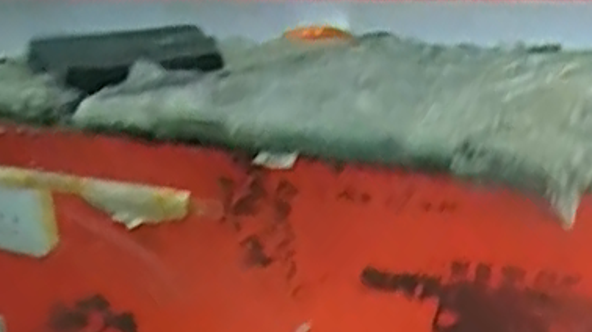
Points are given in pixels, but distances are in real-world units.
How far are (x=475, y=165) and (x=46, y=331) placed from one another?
0.266 metres

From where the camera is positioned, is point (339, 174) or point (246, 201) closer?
point (339, 174)

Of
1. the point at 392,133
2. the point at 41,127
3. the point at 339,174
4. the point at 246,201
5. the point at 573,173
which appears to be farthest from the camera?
the point at 41,127

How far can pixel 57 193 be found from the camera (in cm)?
41.7

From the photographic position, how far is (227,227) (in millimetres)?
369

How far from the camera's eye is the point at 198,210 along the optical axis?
0.373 meters

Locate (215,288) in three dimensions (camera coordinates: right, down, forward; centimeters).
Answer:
(-3.5, 5.3, 38.1)

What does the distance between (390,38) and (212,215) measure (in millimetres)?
209

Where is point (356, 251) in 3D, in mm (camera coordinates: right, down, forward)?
(23, 33, 335)

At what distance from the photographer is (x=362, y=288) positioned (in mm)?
338

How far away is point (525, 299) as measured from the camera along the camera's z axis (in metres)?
0.302

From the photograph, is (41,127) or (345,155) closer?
(345,155)

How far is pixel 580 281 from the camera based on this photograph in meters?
0.288

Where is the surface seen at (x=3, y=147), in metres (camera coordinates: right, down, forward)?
(-0.145, -0.009, 0.447)

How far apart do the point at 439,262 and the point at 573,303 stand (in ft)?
0.163

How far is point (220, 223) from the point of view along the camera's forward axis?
36.9 cm

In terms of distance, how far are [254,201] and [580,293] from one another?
13.4 cm

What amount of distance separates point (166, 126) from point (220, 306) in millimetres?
81

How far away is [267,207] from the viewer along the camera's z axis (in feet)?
1.149

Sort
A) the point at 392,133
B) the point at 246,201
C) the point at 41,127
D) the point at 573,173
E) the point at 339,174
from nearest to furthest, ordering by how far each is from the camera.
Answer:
the point at 573,173
the point at 392,133
the point at 339,174
the point at 246,201
the point at 41,127

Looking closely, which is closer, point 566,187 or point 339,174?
point 566,187

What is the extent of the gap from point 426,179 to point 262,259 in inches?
3.34

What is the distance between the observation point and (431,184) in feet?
1.009
